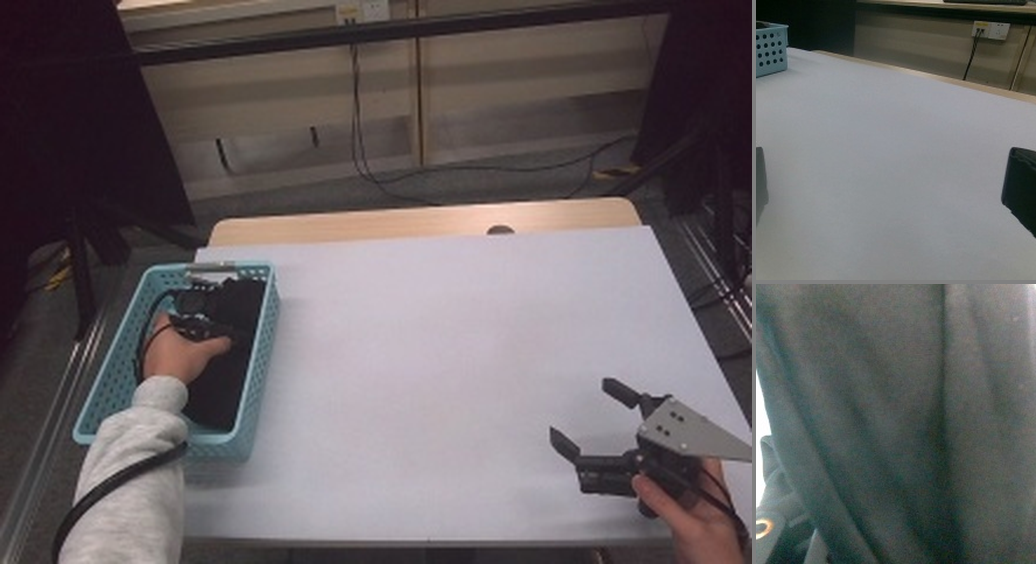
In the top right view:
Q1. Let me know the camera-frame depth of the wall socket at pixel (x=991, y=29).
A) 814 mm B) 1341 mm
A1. B

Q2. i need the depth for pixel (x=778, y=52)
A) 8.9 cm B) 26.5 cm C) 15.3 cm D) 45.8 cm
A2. D

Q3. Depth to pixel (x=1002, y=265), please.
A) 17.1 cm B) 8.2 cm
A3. A

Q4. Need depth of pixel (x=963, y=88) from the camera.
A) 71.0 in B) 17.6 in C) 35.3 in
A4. B

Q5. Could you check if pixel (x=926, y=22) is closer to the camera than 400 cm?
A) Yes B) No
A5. A

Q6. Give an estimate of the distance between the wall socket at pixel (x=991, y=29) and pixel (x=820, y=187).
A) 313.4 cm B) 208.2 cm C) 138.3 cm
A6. C

